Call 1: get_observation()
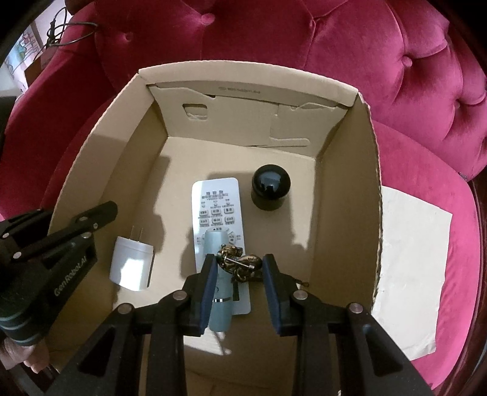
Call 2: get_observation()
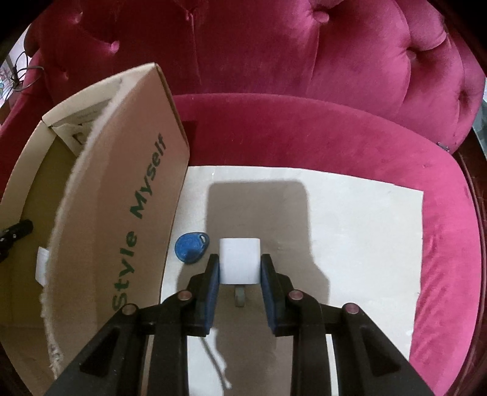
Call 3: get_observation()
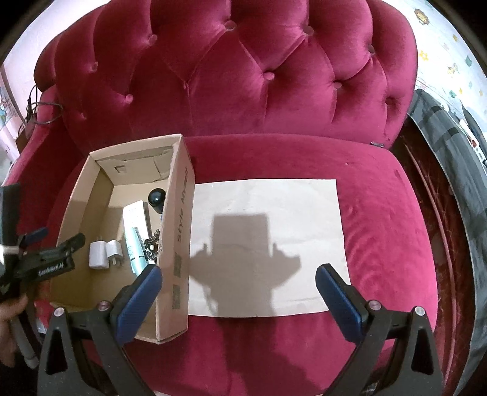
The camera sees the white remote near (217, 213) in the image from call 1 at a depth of 172 millimetres.
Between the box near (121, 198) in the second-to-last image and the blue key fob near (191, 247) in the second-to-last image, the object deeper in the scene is the blue key fob.
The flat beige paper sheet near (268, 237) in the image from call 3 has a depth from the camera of 306 millimetres.
